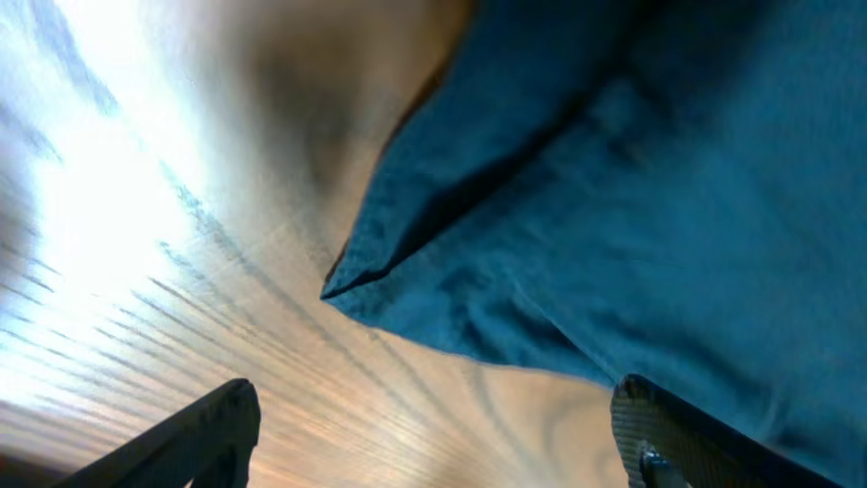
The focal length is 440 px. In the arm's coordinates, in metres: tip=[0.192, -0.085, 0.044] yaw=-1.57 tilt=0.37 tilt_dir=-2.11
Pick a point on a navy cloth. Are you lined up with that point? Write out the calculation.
Navy cloth: at (610, 232)
Where the gripper would land: (375, 245)
Gap right in the image ≈ 0.087 m
Gap up in the image ≈ -0.010 m (measured parallel to the ground, though from here the point appears above the landing spot)
Image right, in the arm's axes = (cos(yaw), sin(yaw)) = (cos(-1.57), sin(-1.57)) = (0.001, -1.000)
Image up, in the arm's axes = (-sin(yaw), cos(yaw)) = (1.000, 0.001)
Move = gap right × image right + gap up × image up = 0.087 × (0.001, -1.000) + (-0.010) × (1.000, 0.001) = (-0.010, -0.087) m
Goal = tip + move = (0.192, -0.085) + (-0.010, -0.087) = (0.182, -0.172) m
Distance to move = √((-0.010)² + (-0.087)²) = 0.088 m
Lined up (within 0.02 m)? 0.088 ≥ 0.02, so no
